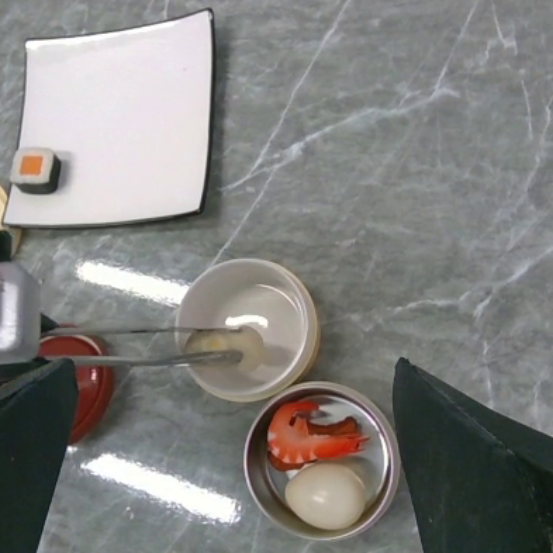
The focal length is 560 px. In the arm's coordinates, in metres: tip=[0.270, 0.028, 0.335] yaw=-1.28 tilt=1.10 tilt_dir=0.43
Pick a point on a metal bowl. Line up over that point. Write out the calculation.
Metal bowl: at (376, 463)
Where the gripper would land: (350, 406)
Gap right in the picture ≈ 0.018 m
Gap up in the picture ≈ -0.043 m
Picture right, in the arm's axes = (cos(yaw), sin(yaw)) = (cos(-1.28), sin(-1.28)) = (0.287, -0.958)
Picture up, in the arm's axes = (-sin(yaw), cos(yaw)) = (0.958, 0.287)
Move = gap right × picture right + gap up × picture up = 0.018 × (0.287, -0.958) + (-0.043) × (0.958, 0.287) = (-0.036, -0.030) m
Target = tip + move = (0.270, 0.028) + (-0.036, -0.030) = (0.234, -0.002) m
Length of the move = √((-0.036)² + (-0.030)²) = 0.047 m
Lined up to begin with (within 0.02 m)? 0.047 ≥ 0.02, so no
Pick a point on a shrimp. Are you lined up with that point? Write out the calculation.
Shrimp: at (299, 441)
Where the gripper would land: (350, 406)
Gap right in the picture ≈ -0.037 m
Gap up in the picture ≈ -0.026 m
Picture right, in the arm's axes = (cos(yaw), sin(yaw)) = (cos(-1.28), sin(-1.28)) = (0.287, -0.958)
Picture up, in the arm's axes = (-sin(yaw), cos(yaw)) = (0.958, 0.287)
Move = gap right × picture right + gap up × picture up = -0.037 × (0.287, -0.958) + (-0.026) × (0.958, 0.287) = (-0.036, 0.028) m
Target = tip + move = (0.270, 0.028) + (-0.036, 0.028) = (0.234, 0.056) m
Length of the move = √((-0.036)² + 0.028²) = 0.046 m
Lined up (within 0.02 m)? 0.046 ≥ 0.02, so no
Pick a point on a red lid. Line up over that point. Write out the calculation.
Red lid: at (94, 382)
Where the gripper would land: (350, 406)
Gap right in the picture ≈ -0.224 m
Gap up in the picture ≈ 0.022 m
Picture right, in the arm's axes = (cos(yaw), sin(yaw)) = (cos(-1.28), sin(-1.28)) = (0.287, -0.958)
Picture up, in the arm's axes = (-sin(yaw), cos(yaw)) = (0.958, 0.287)
Move = gap right × picture right + gap up × picture up = -0.224 × (0.287, -0.958) + 0.022 × (0.958, 0.287) = (-0.043, 0.221) m
Target = tip + move = (0.270, 0.028) + (-0.043, 0.221) = (0.227, 0.249) m
Length of the move = √((-0.043)² + 0.221²) = 0.225 m
Lined up to begin with (within 0.02 m)? 0.225 ≥ 0.02, so no
